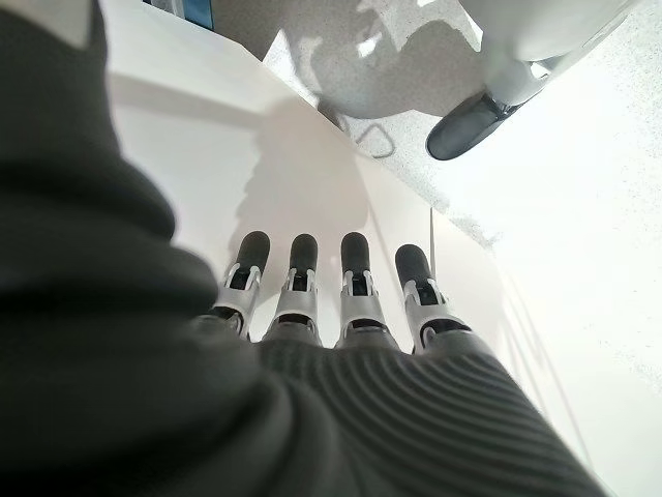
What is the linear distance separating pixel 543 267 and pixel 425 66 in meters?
0.377

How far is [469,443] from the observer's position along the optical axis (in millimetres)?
51

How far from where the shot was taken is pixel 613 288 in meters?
0.485

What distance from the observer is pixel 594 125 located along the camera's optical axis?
43.3 centimetres

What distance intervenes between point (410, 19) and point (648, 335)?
24.64 inches

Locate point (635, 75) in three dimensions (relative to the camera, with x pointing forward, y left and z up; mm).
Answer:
(398, -445, 235)

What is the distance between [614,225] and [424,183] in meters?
0.284

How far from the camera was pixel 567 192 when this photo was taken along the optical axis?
0.470 metres

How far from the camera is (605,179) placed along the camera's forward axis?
44.9 cm

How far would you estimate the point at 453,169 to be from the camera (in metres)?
0.510

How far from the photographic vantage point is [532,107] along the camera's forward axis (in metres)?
0.449

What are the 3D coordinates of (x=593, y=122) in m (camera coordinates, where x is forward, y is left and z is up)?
(0.433, -0.410, 0.181)

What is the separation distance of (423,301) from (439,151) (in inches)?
18.69

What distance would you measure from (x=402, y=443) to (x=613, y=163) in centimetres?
60.1

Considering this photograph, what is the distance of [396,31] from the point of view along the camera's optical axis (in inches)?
18.40

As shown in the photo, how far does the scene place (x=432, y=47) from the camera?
46.0 cm

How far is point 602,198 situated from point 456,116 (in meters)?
0.250

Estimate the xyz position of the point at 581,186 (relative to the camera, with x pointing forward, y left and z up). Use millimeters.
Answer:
(462, -417, 95)
